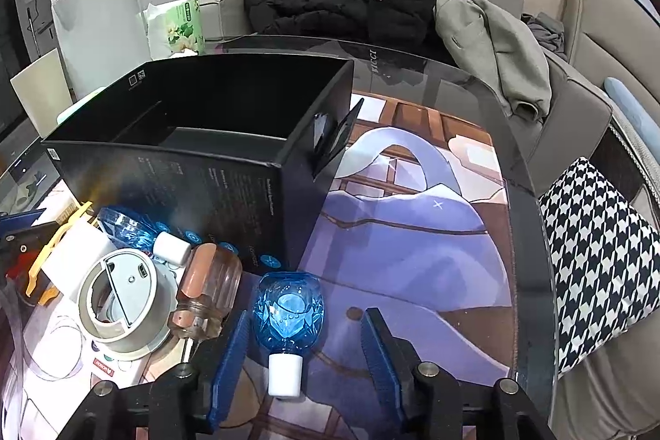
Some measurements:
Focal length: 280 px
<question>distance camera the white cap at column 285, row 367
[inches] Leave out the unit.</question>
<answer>4.1</answer>
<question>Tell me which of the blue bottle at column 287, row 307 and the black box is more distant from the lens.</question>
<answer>black box</answer>
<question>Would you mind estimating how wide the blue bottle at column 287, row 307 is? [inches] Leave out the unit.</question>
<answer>1.0</answer>
